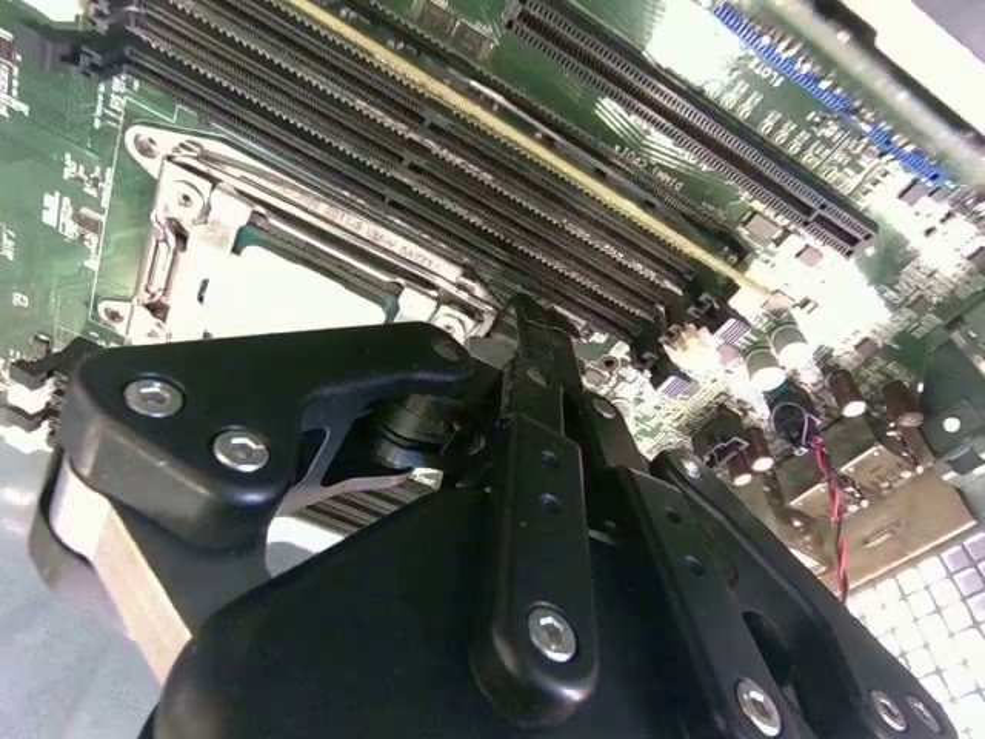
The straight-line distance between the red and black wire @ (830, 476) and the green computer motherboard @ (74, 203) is 20.2 cm.
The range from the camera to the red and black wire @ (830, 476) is 15.4 cm.
